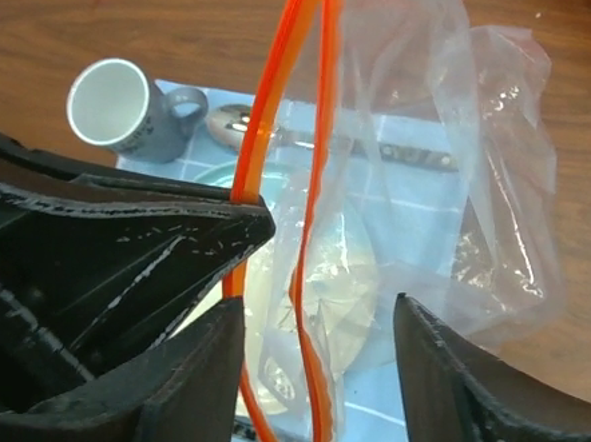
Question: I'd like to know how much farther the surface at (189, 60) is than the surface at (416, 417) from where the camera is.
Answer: 39.0cm.

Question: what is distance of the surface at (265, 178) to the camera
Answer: 44.7cm.

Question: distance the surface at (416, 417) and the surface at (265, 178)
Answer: 34.9cm.

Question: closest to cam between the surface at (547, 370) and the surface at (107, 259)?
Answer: The surface at (107, 259).

